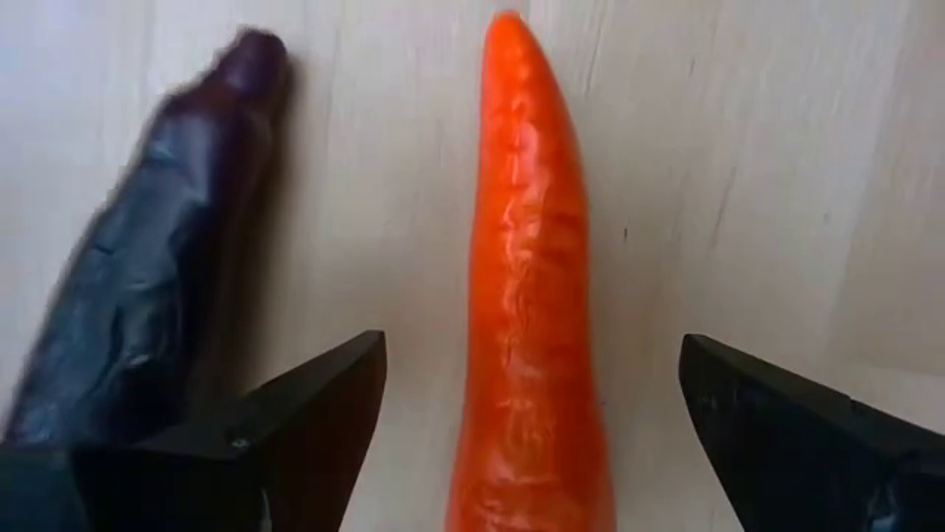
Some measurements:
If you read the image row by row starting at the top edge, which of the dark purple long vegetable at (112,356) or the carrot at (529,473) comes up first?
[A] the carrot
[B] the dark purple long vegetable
[B]
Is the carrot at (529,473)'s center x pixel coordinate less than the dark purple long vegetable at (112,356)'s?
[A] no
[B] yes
[A]
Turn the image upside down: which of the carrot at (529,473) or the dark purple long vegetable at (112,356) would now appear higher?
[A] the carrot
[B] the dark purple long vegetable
[A]
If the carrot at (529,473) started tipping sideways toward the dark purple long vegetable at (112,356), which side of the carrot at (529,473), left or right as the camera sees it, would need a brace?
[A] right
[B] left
[B]
